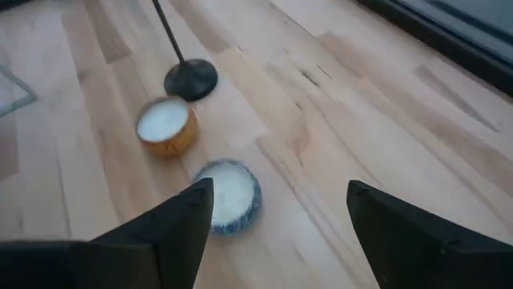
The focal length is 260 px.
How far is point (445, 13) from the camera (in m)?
0.323
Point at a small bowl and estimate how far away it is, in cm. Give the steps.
Position in the image: (166, 144)
Opposite edges: (140, 140), (194, 113)
Size in the image = sqrt((194 - 140)^2 + (140 - 113)^2) = 60 px
Physical size ≈ 5.9 cm
Depth = focal length * physical size / size in the image = 260 * 5.9 / 60 = 25.6 cm
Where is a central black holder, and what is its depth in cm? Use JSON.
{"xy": [191, 77], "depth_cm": 31.4}
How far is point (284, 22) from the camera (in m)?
0.371
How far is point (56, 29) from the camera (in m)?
0.435
